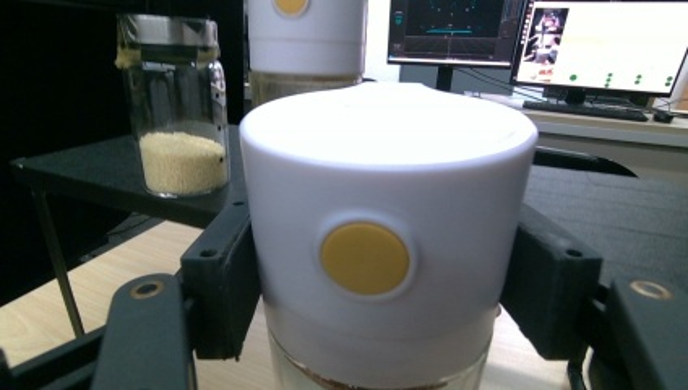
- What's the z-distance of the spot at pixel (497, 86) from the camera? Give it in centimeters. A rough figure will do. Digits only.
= 174
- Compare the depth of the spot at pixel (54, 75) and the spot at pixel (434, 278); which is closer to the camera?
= spot at pixel (434, 278)
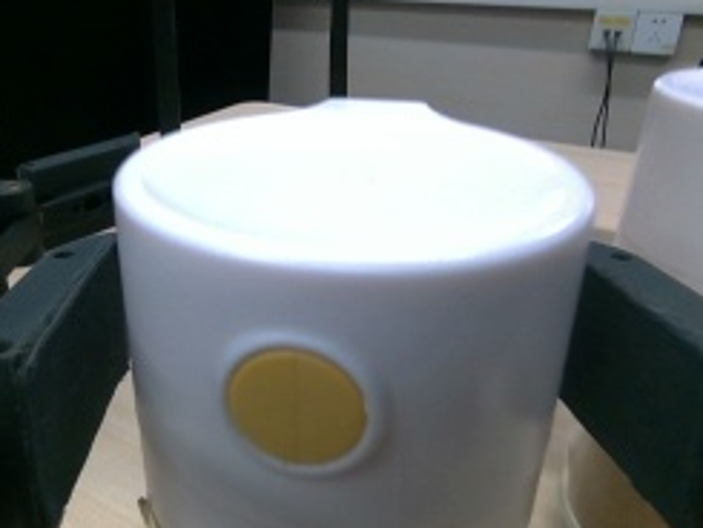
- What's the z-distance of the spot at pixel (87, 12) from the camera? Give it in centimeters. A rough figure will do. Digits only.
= 134
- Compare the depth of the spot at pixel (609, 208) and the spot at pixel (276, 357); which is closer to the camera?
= spot at pixel (276, 357)
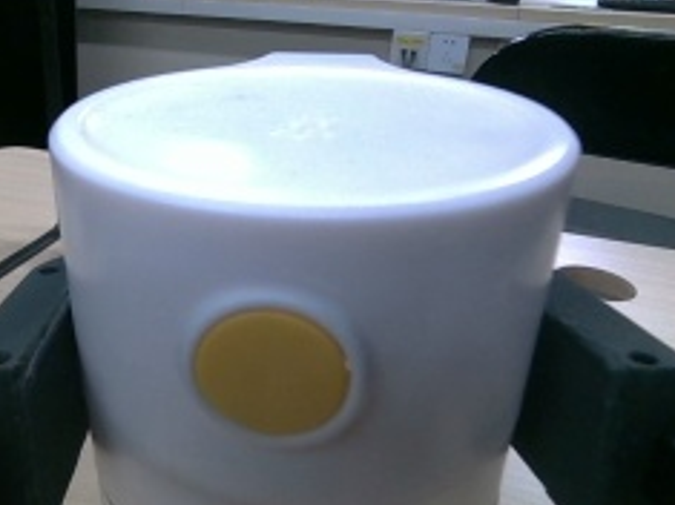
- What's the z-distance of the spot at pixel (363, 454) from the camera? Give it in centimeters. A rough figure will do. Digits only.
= 6
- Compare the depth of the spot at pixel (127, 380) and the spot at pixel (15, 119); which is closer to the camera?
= spot at pixel (127, 380)
